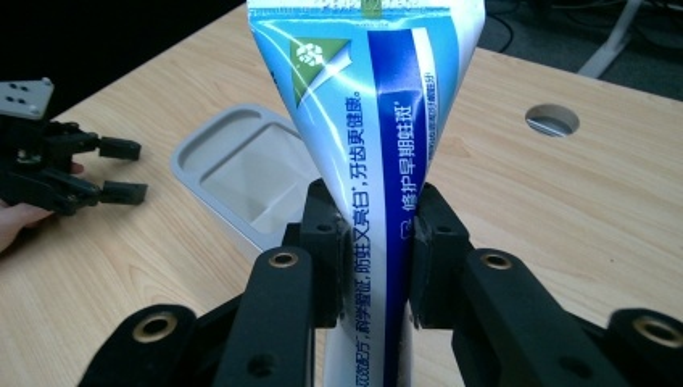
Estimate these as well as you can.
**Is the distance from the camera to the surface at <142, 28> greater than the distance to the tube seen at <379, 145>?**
Yes.

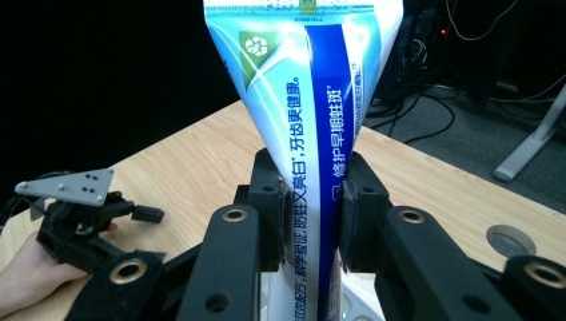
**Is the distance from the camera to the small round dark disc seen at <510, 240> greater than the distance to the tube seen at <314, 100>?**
Yes.

